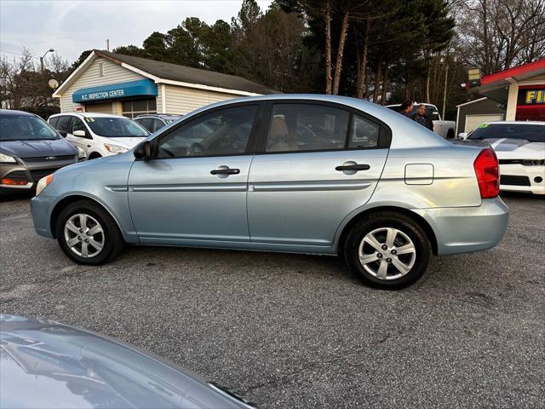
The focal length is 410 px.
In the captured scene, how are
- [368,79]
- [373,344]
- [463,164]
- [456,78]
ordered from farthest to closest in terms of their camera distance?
[456,78] > [368,79] > [463,164] > [373,344]

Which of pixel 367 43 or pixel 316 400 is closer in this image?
pixel 316 400

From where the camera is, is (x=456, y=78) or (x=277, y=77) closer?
(x=277, y=77)

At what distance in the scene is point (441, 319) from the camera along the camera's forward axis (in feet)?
9.95

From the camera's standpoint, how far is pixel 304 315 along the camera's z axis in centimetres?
307

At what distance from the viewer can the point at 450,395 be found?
218cm

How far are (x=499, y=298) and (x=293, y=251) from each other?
1755 millimetres

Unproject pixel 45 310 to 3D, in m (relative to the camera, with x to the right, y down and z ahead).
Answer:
(-1.75, 0.82, 3.16)

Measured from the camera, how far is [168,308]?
3201 millimetres

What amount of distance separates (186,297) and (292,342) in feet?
3.61

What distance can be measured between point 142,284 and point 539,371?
9.93 feet

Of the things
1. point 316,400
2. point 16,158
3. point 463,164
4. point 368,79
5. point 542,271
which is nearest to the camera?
point 316,400

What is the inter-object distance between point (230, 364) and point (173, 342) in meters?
0.47

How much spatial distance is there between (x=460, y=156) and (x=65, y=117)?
10.6 meters

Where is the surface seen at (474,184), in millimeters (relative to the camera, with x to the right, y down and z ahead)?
(1590, -157, 3213)

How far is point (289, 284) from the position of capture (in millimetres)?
3656

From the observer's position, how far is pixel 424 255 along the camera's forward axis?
3330 millimetres

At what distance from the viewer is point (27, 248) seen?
4.83 metres

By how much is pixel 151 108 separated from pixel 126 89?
1.61m

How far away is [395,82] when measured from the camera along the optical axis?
35.7 metres

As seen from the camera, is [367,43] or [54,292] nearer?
[54,292]

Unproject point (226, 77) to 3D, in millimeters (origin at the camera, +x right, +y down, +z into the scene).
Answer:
(-3208, -8800, 28250)

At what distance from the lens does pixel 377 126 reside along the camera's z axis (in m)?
3.45
